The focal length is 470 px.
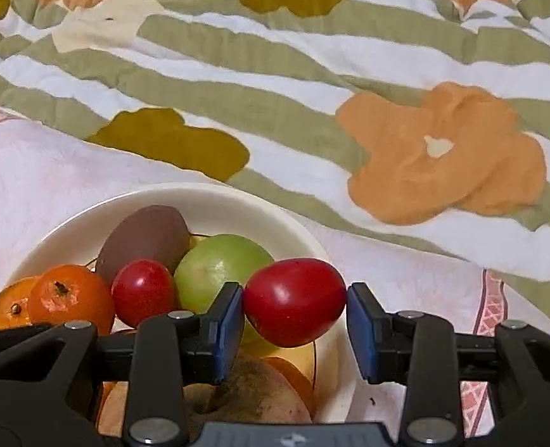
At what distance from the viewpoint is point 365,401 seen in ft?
0.693

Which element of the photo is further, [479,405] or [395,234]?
[395,234]

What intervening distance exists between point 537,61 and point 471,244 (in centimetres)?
31.7

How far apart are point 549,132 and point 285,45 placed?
0.416 metres

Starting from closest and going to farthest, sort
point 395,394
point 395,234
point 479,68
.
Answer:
point 395,394 → point 395,234 → point 479,68

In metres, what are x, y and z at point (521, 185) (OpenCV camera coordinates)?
(0.283, -0.040, 0.491)

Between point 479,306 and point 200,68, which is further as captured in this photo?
point 200,68

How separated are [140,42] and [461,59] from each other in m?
0.542

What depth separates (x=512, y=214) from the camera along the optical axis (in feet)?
1.582

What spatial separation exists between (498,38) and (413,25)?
0.436ft

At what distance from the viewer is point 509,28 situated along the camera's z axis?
2.011ft

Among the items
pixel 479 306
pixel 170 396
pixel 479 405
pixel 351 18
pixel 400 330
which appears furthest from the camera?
pixel 351 18

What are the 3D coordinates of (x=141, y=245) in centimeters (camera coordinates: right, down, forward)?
(-6.9, 1.2, 23.8)

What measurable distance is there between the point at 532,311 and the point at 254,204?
181mm

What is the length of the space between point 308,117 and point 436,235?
0.227 m

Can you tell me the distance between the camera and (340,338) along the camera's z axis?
20.8 cm

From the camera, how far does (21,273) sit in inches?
9.64

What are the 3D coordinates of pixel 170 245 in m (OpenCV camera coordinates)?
(-0.054, 0.012, 0.240)

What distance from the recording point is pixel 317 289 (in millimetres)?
139

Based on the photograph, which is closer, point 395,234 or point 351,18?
point 395,234

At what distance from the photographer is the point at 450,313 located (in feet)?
0.772

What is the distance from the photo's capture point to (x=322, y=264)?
0.146m

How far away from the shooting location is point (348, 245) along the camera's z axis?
28.3cm
